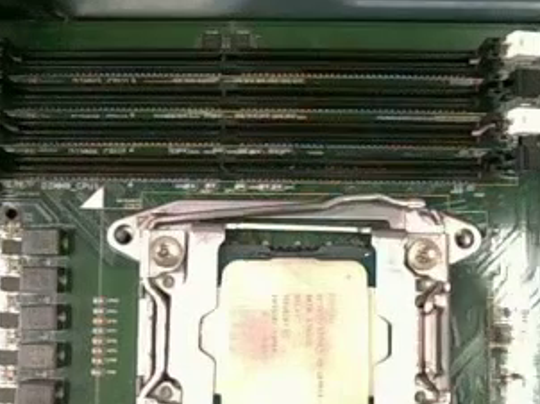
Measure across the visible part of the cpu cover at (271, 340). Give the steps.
True size ≈ 8.3 cm
Edges: (138, 343), (449, 337)
Size in pixels = sqrt((449 - 138)^2 + (343 - 337)^2) = 311 px
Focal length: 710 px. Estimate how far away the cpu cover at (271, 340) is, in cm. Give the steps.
Depth = focal length * true size / size in pixels = 710 * 8.3 / 311 = 18.9 cm
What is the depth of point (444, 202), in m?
0.20
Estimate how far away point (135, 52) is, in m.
0.20
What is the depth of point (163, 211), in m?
0.20
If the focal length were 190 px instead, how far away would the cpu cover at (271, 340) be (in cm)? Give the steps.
Depth = focal length * true size / size in pixels = 190 * 8.3 / 311 = 5.1 cm
